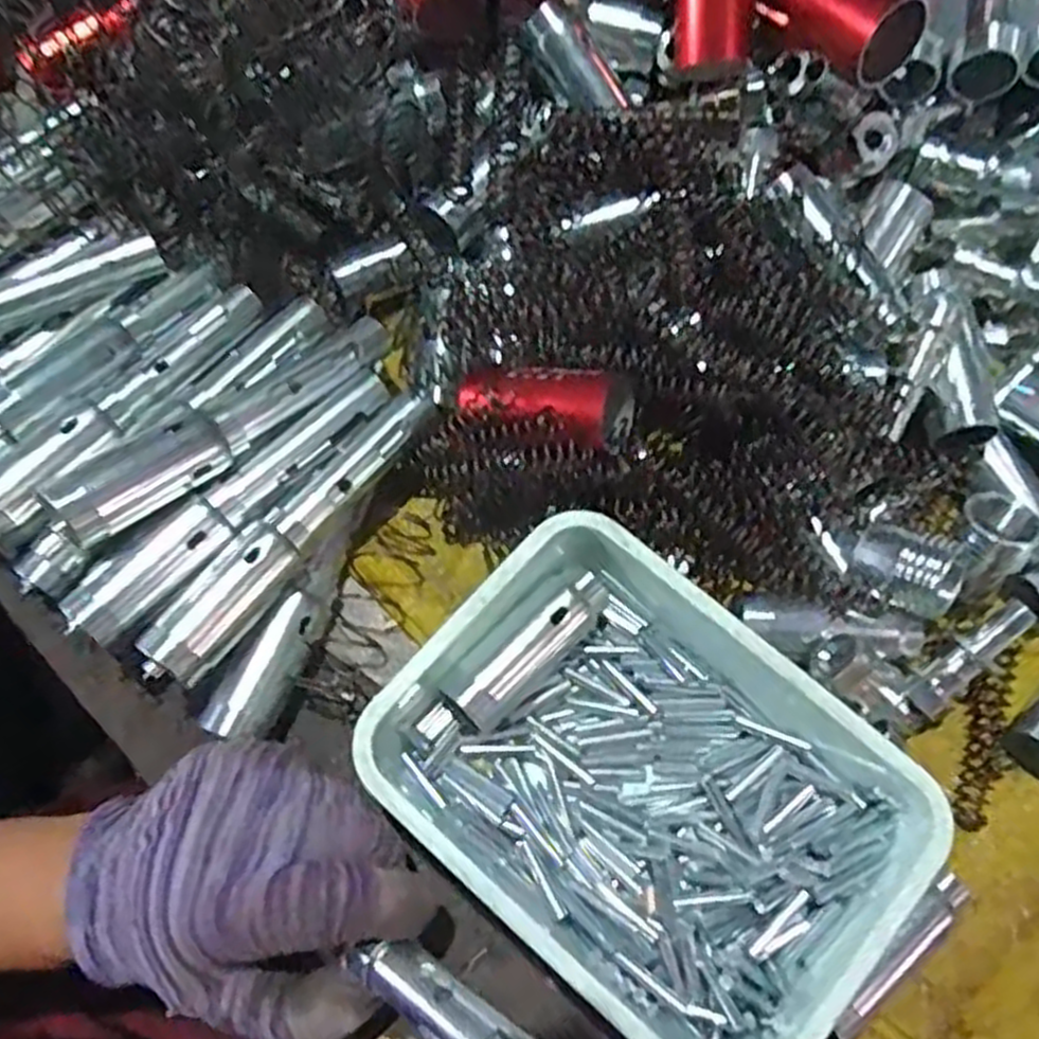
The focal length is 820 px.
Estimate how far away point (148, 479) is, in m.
0.274
